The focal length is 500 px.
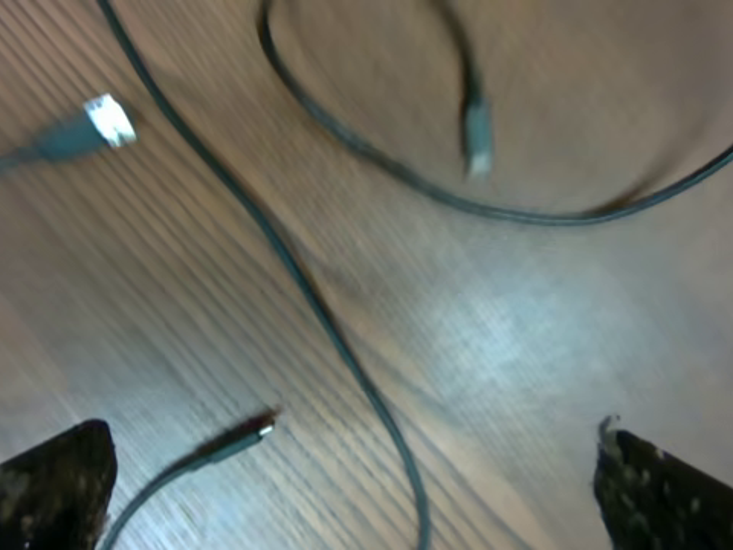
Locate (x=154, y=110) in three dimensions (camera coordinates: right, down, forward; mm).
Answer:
(-89, -69, 208)

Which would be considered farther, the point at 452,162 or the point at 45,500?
the point at 452,162

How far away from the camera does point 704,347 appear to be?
0.23 metres

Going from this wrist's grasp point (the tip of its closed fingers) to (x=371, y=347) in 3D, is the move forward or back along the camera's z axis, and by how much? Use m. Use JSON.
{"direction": "forward", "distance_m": 0.122}

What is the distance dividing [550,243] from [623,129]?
61 millimetres

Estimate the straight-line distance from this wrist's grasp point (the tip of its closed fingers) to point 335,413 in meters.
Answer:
0.12

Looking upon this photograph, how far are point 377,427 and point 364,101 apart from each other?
0.465 ft

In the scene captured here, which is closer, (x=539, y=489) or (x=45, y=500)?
(x=45, y=500)

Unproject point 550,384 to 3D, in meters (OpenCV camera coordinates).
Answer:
(0.082, 0.049, 0.222)

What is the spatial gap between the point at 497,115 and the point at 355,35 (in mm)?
70

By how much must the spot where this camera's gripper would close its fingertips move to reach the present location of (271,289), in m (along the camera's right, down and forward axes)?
(-0.039, -0.028, 0.118)

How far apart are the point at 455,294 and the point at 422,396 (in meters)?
0.05

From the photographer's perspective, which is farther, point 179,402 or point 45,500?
point 179,402

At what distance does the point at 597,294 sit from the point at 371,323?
0.10 m

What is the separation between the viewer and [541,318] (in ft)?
0.72

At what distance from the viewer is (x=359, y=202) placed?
215mm

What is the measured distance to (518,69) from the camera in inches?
8.54

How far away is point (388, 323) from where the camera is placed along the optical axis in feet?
0.71

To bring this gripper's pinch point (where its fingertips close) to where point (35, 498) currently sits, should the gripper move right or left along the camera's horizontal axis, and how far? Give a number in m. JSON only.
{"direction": "left", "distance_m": 0.047}

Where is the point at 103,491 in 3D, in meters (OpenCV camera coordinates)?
(-0.049, 0.040, 0.091)

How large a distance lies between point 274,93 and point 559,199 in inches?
5.22

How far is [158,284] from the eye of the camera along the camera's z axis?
21.1 cm

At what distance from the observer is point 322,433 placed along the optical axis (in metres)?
0.22

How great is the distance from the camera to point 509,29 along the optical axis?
216 millimetres

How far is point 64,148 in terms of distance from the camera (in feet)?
0.66
